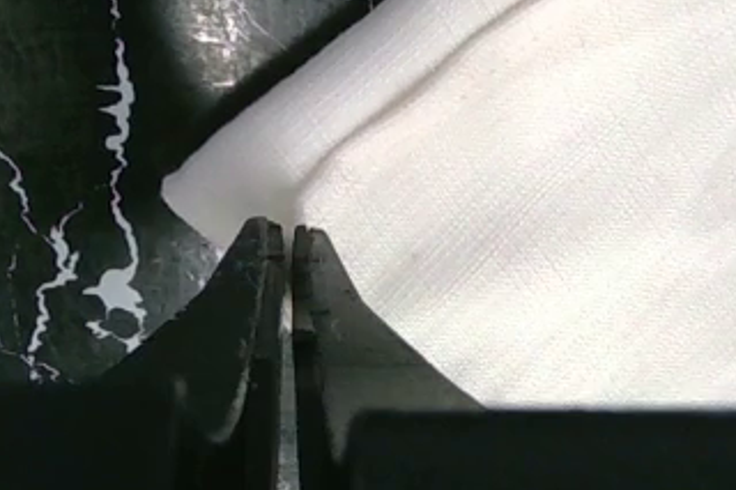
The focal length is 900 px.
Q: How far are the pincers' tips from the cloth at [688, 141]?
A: around 9.3 cm
